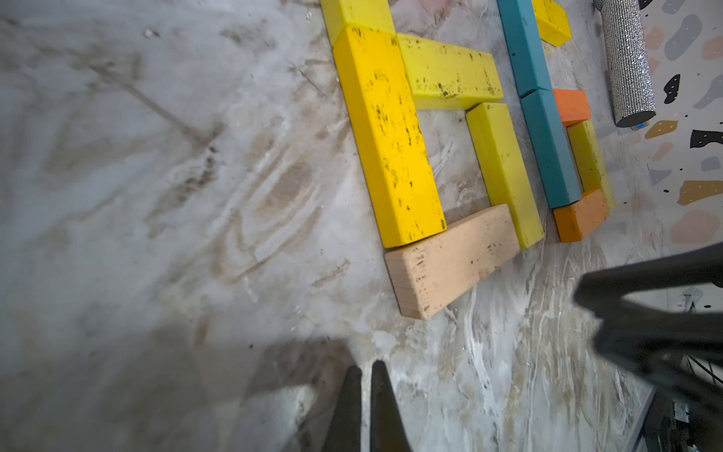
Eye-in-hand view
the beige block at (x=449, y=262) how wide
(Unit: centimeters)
2.9 cm
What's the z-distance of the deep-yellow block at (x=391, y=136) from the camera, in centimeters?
10.8 cm
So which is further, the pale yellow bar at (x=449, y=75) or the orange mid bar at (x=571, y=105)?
the orange mid bar
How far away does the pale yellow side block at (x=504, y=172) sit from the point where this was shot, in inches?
6.2 in
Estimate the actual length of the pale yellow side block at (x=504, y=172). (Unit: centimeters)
8.8 cm
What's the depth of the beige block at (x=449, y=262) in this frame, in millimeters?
117 mm
